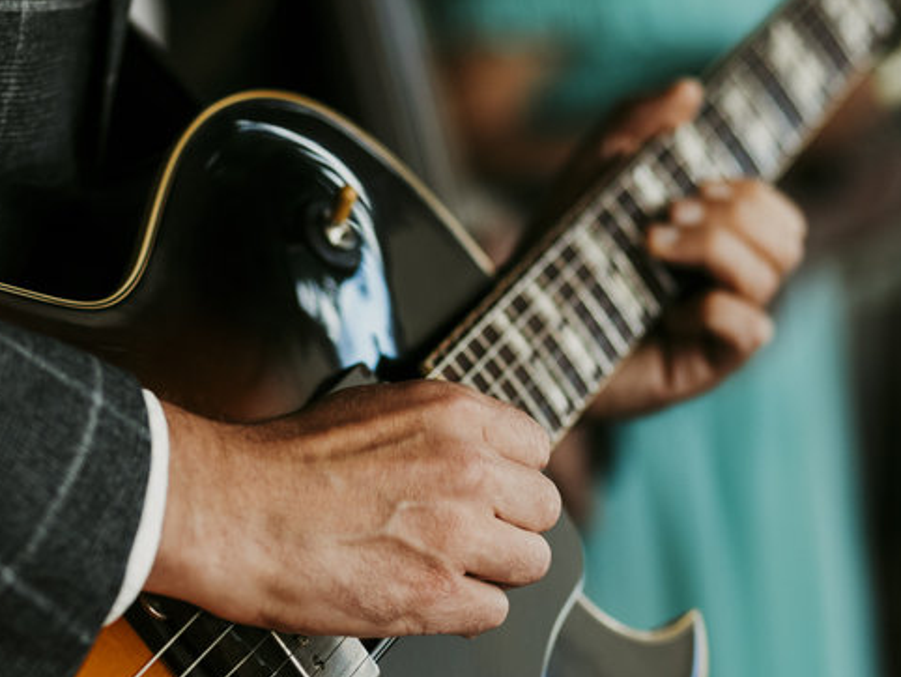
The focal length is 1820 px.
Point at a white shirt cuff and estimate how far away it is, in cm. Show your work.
Position in the image: (150, 511)
Edges: (114, 619), (156, 397)
Apparent size = √((156 - 114)² + (619 - 397)²) = 226 px
True size ≈ 7.5 cm
Depth = focal length × true size / apparent size = 1820 × 7.5 / 226 = 60.4 cm
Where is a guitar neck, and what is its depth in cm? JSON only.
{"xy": [729, 137], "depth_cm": 90.6}
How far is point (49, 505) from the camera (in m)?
0.59
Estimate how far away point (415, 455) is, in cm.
64.7
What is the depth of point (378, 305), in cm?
73.8
